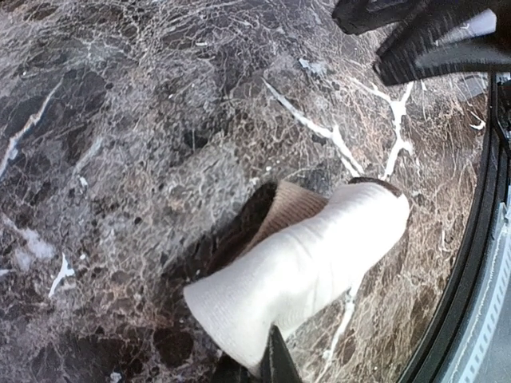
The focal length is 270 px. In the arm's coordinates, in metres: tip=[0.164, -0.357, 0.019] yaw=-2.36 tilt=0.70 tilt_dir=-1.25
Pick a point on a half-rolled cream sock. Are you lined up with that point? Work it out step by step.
Half-rolled cream sock: at (293, 273)
Going straight down, the gripper lands at: (242, 326)
Error right in the image ~ 0.006 m
Error up in the image ~ 0.024 m
Image right, in the arm's axes = (cos(yaw), sin(yaw)) = (cos(-2.36), sin(-2.36)) = (-0.710, -0.704)
Image up, in the arm's axes = (-sin(yaw), cos(yaw)) = (0.704, -0.710)
Move = error right * image right + error up * image up = 0.006 * (-0.710, -0.704) + 0.024 * (0.704, -0.710) = (0.013, -0.021) m
Target = tip + move = (0.164, -0.357) + (0.013, -0.021) = (0.177, -0.378) m
Distance to move = sqrt(0.013**2 + (-0.021)**2) = 0.025 m
Lined up (within 0.02 m)? 0.025 >= 0.02, so no
